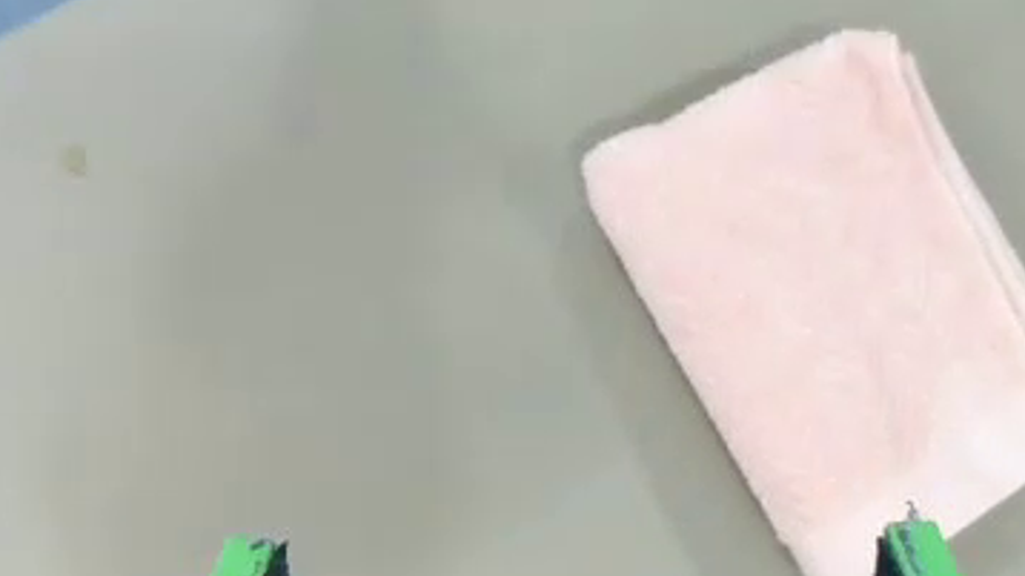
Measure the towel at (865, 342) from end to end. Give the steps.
True span ≈ 25.9 cm
Edges: (726, 88), (966, 525)
Span in pixels = √((966 − 726)² + (525 − 88)²) = 499 px
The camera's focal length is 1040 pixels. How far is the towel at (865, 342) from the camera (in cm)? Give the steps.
Depth = focal length × true span ÷ span in pixels = 1040 × 25.9 ÷ 499 = 54.0 cm
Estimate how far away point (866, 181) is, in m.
0.54
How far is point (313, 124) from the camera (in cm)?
57.3
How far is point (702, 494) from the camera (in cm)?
55.3
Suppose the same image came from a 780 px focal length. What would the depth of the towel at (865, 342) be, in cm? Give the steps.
Depth = focal length × true span ÷ span in pixels = 780 × 25.9 ÷ 499 = 40.5 cm
